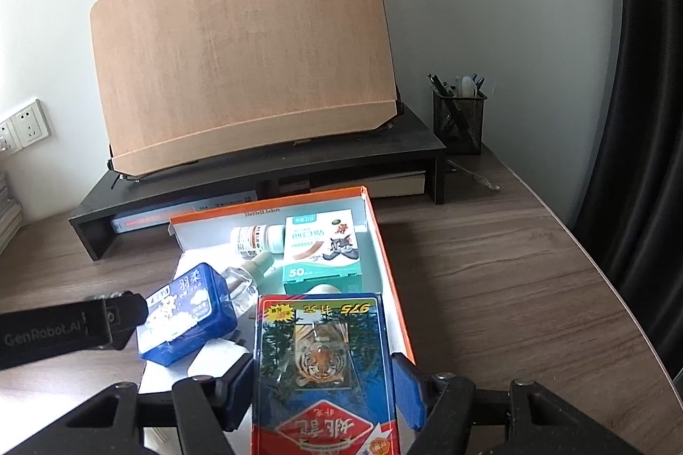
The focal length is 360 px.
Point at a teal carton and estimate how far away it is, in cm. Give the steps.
Pixel: (319, 244)
Edge pixels: (284, 252), (359, 251)
Span in the image = sqrt((359 - 284)**2 + (252 - 251)**2) = 75 px
True span ~ 7.0 cm
Distance from the camera = focal length * true span / span in the image = 360 * 7.0 / 75 = 33.6 cm
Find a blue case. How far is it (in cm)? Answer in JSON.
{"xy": [191, 312], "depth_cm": 27.3}
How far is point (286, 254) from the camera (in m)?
0.336
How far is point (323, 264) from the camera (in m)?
0.318
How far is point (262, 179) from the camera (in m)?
0.390
